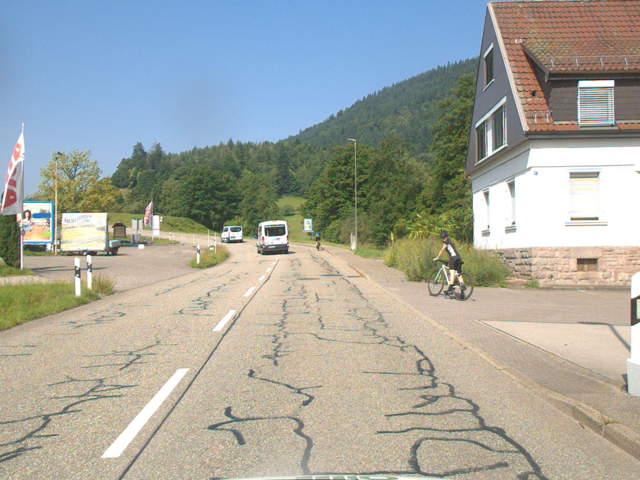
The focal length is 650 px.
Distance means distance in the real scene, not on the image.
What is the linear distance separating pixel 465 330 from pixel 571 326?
7.08 feet

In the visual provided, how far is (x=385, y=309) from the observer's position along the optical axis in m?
13.1

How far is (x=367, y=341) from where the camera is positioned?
30.8ft

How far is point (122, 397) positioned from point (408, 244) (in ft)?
71.5

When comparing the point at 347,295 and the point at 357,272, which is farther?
the point at 357,272

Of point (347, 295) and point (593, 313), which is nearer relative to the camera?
point (593, 313)

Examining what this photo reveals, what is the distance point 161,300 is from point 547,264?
1235cm

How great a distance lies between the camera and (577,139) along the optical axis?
70.9 feet

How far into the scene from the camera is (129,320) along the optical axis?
38.6 ft

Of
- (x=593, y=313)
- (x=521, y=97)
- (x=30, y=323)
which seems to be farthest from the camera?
(x=521, y=97)

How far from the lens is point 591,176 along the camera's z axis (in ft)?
71.5

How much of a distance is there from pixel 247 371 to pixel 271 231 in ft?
132

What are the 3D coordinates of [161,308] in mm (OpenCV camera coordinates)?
(-3314, 1366, 13486)

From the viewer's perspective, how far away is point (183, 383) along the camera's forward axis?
668 cm

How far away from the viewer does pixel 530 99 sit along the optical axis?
22.3 m

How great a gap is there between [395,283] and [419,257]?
2429mm

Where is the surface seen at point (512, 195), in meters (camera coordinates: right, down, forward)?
(7.34, -1.64, 24.67)

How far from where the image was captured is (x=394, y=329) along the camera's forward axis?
1059 cm

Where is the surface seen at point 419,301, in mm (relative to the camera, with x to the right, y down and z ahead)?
(2204, 1308, 14411)

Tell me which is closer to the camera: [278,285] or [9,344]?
[9,344]

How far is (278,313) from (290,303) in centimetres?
170

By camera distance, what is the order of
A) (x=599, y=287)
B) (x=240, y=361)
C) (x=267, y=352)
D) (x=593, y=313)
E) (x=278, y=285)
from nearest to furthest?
(x=240, y=361) < (x=267, y=352) < (x=593, y=313) < (x=278, y=285) < (x=599, y=287)

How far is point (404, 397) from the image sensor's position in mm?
6208
